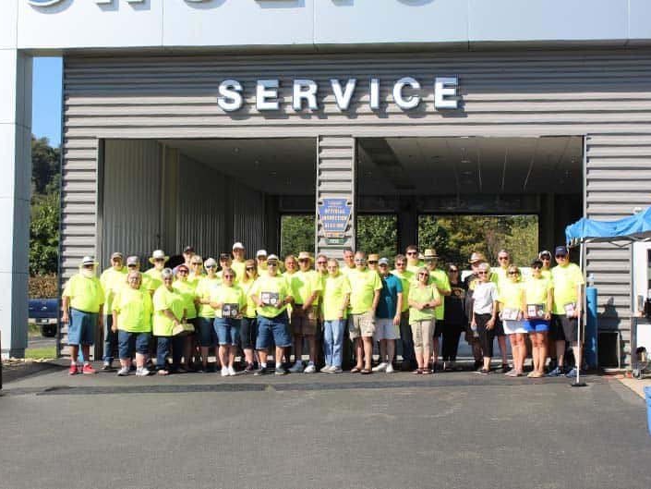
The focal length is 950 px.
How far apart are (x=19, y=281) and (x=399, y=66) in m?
7.07

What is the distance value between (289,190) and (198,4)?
1550 cm

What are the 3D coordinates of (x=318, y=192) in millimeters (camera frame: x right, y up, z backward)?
(-118, 825, -15156)

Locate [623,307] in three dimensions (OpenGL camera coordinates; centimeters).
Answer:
(456, -96, -1457)

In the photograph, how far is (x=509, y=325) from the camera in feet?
43.5

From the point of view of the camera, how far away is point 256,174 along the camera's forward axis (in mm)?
25412

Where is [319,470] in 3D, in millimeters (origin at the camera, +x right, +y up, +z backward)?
(-42, -1696, -7156)

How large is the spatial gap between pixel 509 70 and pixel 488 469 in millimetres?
9221

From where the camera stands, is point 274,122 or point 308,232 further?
point 308,232

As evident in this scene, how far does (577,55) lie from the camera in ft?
49.2

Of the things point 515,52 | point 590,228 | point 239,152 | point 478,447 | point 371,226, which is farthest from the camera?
point 371,226

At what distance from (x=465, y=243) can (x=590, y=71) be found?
45.6 metres

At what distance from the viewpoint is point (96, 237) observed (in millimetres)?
15675

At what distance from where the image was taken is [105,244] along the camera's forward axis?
1660 cm

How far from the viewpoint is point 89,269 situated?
1405 cm

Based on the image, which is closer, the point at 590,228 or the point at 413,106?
the point at 590,228

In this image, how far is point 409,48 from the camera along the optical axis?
15039 millimetres

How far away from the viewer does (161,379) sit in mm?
13074

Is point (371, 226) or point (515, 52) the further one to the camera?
point (371, 226)

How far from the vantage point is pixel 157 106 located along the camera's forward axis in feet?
51.2

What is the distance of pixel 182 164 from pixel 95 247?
6109 millimetres

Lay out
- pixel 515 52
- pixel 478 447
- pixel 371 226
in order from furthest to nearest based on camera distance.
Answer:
pixel 371 226 > pixel 515 52 > pixel 478 447

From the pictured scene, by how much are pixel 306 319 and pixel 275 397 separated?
2861 mm
